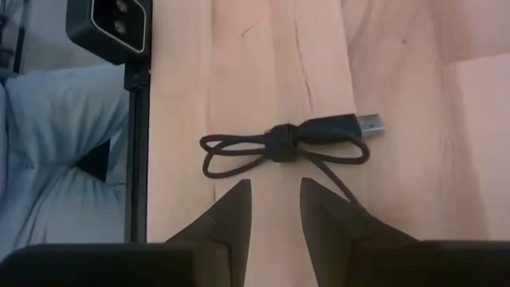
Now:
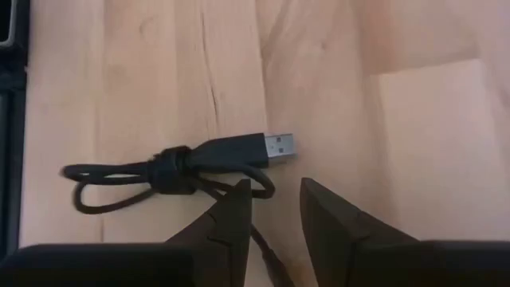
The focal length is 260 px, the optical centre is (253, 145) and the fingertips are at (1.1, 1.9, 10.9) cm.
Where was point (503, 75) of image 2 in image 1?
out of view
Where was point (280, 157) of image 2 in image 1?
[370, 132]
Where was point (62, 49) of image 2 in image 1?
[178, 52]
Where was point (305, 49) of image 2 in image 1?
[387, 45]
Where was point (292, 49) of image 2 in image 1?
[374, 46]
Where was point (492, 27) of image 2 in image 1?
out of view
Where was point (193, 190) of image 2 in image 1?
[296, 159]
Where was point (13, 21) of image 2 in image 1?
[145, 35]
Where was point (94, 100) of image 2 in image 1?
[205, 92]
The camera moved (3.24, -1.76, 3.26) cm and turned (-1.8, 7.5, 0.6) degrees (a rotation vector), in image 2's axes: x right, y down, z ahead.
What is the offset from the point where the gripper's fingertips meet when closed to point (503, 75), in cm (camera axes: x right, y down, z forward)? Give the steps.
Match in image 1: out of view, so can't triangulate
Estimated depth ≈ 10.6 cm
Right of the camera = (x - centre x) * depth / focal length = (503 - 253) * 10.6 / 260 = 10.2 cm
Down from the camera = (y - centre y) * depth / focal length = (75 - 145) * 10.6 / 260 = -2.9 cm
From the fingertips = (right, down, depth) - fingertips = (10.2, -2.9, 10.6) - (1.1, 1.9, 10.9) = (9.1, -4.8, -0.3) cm
If I closed now, would that point be between the fingertips? no
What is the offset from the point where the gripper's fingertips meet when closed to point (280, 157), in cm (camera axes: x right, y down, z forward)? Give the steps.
Match in image 1: (370, 132)
Lens distortion: small
With the camera's turn undone = (370, 132) rotated by (1.8, -7.5, -0.6) degrees = (331, 124)
Shift in x = 331 - 280 = 51 px
Pixels from centre = 331 - 253 = 78 px
Depth = (focal length * move right - pixels from centre * move ahead) / shift = (260 * 3.24 - 78 * 3.26) / 51 = (842.4 - 254.28) / 51 = 588.12 / 51 = 11.5 cm
Right of the camera = (x - centre x) * depth / focal length = (280 - 253) * 11.5 / 260 = 1.2 cm
Down from the camera = (y - centre y) * depth / focal length = (157 - 145) * 11.5 / 260 = 0.5 cm
From the fingertips = (right, down, depth) - fingertips = (1.2, 0.5, 11.5) - (1.1, 1.9, 10.9) = (0.1, -1.4, 0.6) cm
If I closed now, would that point be between the fingertips? maybe
